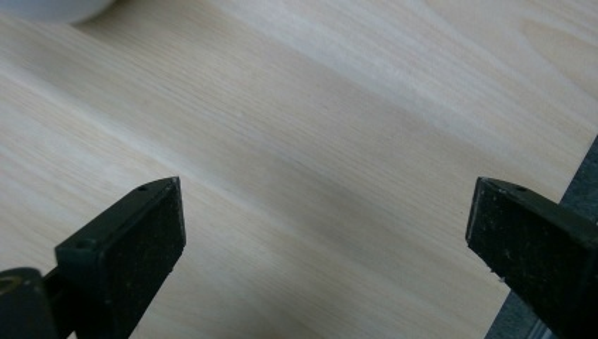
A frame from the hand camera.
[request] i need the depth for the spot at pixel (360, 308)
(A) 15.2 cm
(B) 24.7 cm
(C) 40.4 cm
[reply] A
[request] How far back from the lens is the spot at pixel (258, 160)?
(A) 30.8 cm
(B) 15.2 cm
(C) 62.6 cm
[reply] B
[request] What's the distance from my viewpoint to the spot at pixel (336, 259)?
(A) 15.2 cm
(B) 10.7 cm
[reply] A
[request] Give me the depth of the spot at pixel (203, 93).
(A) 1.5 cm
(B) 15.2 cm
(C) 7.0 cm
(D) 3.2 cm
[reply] B
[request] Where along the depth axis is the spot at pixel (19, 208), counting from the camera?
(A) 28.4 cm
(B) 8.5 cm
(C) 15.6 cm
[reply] C
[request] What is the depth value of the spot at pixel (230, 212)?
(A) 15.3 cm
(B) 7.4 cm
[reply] A
